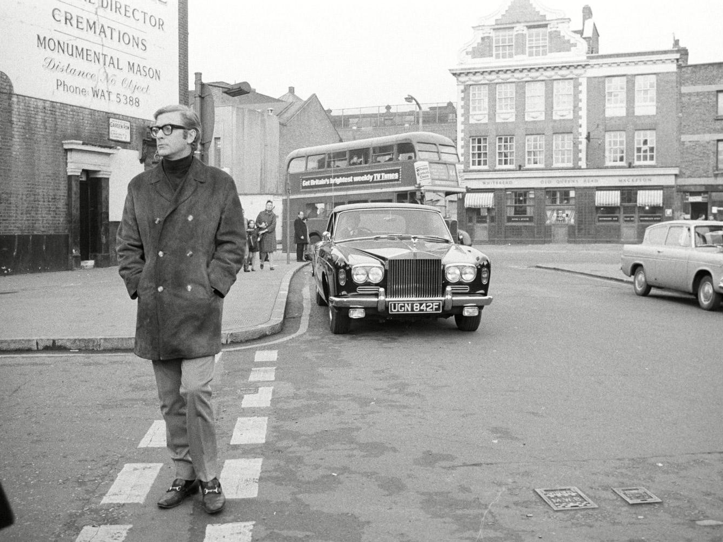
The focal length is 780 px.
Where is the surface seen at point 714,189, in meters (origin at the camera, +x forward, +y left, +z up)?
(43.46, -19.64, 4.51)

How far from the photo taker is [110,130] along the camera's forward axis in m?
21.0

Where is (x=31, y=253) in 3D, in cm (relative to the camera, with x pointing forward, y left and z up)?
(1850, 783, 42)

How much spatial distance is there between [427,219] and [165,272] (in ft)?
24.4

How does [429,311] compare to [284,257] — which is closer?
[429,311]

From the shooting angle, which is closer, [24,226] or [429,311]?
[429,311]

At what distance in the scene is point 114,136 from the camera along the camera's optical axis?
69.4 ft

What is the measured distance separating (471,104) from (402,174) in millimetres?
25132

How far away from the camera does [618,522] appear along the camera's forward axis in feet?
12.0

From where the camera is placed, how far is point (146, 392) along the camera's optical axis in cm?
653

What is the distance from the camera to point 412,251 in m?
9.65

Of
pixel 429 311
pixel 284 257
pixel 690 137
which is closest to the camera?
pixel 429 311

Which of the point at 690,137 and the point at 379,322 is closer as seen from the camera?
the point at 379,322

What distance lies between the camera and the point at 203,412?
396 centimetres

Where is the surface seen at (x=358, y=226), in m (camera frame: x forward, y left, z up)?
(11.12, 0.04, 0.64)

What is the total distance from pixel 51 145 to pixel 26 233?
7.61 ft

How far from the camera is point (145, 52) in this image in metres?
22.1

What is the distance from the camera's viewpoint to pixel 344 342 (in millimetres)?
9218

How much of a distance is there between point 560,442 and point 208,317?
2486 millimetres

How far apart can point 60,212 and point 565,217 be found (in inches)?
1318

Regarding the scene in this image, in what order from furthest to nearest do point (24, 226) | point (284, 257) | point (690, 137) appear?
point (690, 137)
point (284, 257)
point (24, 226)

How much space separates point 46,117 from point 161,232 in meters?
16.7

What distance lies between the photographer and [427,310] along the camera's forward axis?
939 cm
